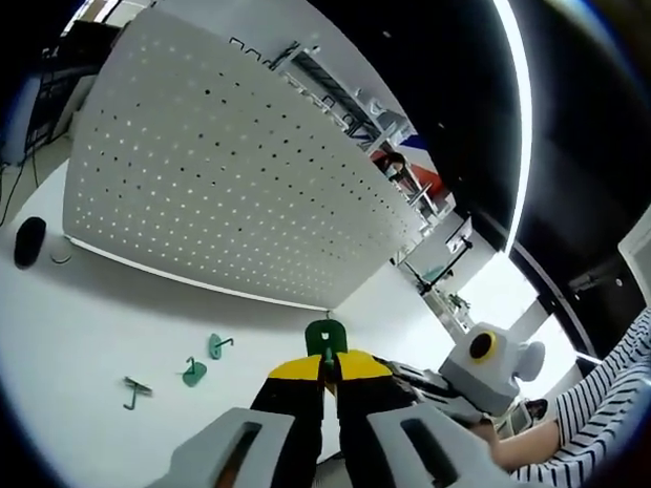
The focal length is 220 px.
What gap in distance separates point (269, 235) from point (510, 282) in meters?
5.864

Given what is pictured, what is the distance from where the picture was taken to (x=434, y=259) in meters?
4.901

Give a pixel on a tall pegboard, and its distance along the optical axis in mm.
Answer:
(219,202), 296 mm

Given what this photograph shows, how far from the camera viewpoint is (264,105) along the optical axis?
9.18 inches

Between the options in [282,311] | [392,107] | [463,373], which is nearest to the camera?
[463,373]

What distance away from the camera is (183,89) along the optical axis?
0.173 m

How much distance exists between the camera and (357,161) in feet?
1.138

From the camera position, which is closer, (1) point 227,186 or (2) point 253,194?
(1) point 227,186

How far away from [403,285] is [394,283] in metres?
0.221

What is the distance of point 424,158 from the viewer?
3896mm

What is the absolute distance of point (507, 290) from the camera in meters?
3.917

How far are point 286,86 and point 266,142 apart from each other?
0.081 meters

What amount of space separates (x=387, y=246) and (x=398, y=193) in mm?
156

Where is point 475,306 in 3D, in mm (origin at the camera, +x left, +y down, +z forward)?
(-3578, 1474, 4283)

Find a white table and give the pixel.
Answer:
(83,327)

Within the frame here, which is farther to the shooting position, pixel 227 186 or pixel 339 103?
pixel 339 103

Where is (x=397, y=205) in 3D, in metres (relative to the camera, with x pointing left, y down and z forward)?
(-0.155, -0.084, 0.458)

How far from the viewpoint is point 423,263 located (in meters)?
4.954

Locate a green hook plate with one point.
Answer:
[326, 337]

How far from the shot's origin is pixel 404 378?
136 millimetres
